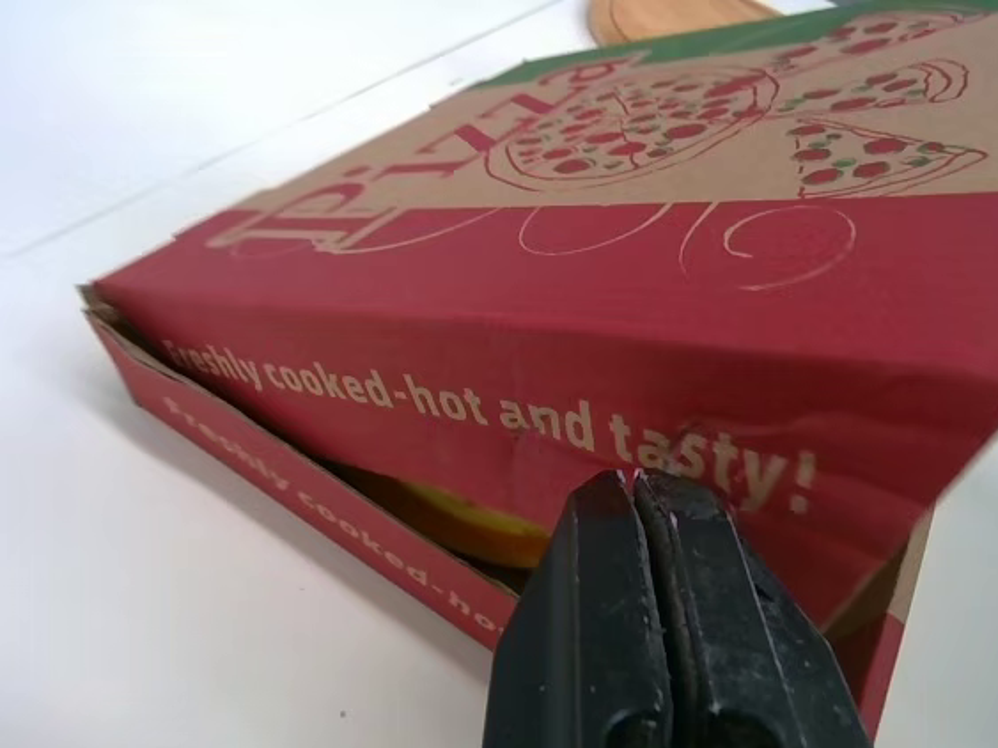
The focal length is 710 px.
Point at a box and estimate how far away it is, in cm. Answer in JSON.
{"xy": [773, 261], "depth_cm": 9.7}
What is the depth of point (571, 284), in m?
0.107
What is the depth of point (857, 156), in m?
0.119
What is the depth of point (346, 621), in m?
0.178
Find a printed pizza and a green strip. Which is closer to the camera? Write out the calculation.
Printed pizza: pixel (841, 158), depth ≈ 12.0 cm
Green strip: pixel (766, 34), depth ≈ 19.9 cm
Compare the depths: 12.0 < 19.9
Closer to the camera: printed pizza
